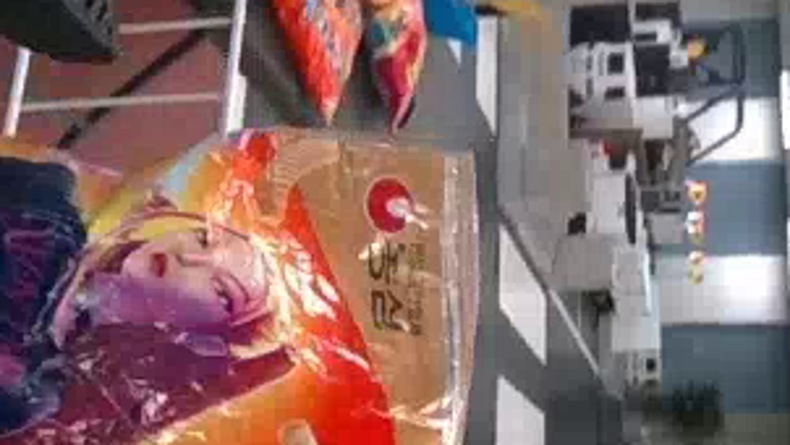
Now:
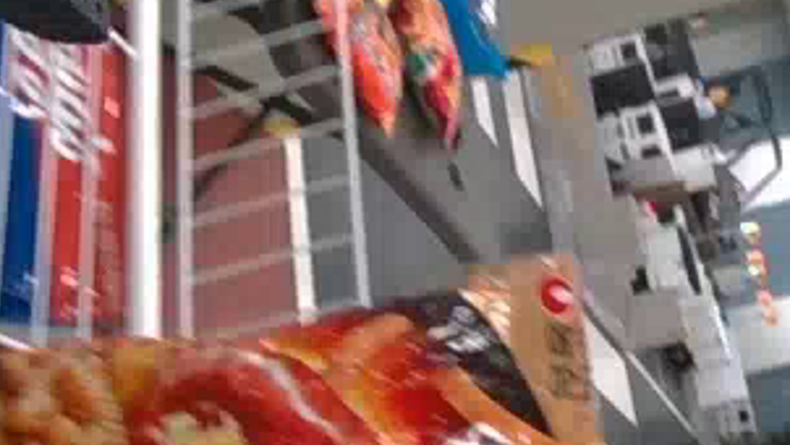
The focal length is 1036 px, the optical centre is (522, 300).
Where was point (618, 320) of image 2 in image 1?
[548, 257]
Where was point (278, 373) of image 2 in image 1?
out of view
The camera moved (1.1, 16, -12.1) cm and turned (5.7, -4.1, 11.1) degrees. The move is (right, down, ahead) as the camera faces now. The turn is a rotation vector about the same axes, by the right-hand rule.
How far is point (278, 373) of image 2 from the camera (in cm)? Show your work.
Same point in image 1: out of view, so can't triangulate
Depth ≈ 30.4 cm
